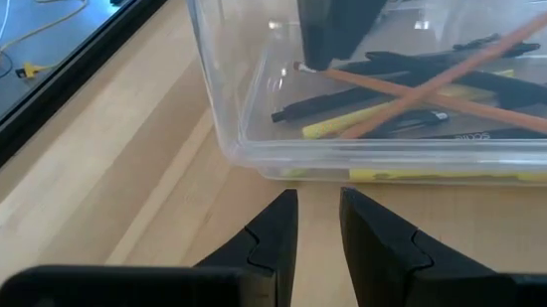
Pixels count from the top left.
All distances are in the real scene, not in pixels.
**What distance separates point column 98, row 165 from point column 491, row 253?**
24.6 centimetres.

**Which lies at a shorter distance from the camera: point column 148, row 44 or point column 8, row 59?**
Point column 148, row 44.

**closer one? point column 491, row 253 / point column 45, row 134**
Point column 491, row 253.

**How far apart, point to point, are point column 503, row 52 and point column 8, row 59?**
280.5 centimetres.

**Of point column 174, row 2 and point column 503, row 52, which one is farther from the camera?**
Point column 174, row 2.

